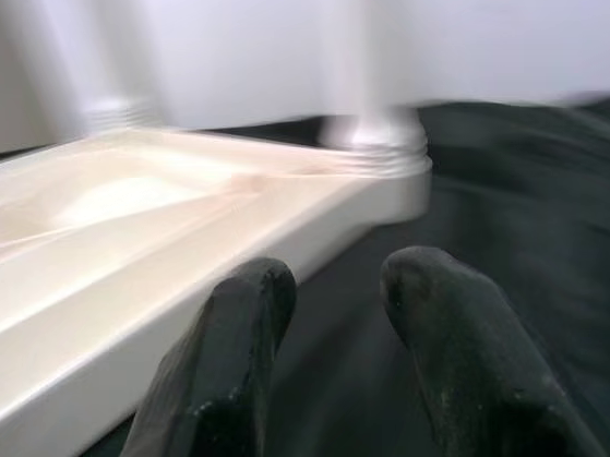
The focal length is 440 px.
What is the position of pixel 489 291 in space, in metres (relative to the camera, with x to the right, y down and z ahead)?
(0.030, 0.010, 0.072)

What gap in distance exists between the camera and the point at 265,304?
0.243 ft

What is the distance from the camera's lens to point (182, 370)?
6.2 centimetres

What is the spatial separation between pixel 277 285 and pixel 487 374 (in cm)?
3.9

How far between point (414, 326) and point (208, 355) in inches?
1.50

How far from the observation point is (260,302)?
7.3cm

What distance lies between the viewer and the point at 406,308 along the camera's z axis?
0.274 feet

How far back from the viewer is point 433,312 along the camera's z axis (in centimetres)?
7.4

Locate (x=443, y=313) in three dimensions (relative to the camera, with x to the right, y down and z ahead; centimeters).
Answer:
(2.2, 1.4, 7.1)

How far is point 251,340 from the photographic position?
0.215 feet

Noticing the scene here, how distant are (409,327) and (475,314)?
0.056 ft

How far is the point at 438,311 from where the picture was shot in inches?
2.86

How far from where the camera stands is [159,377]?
64 millimetres

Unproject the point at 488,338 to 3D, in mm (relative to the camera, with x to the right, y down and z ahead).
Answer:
(26, 16, 64)

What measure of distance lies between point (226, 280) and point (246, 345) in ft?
0.058

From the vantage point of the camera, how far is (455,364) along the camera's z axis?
0.066 meters
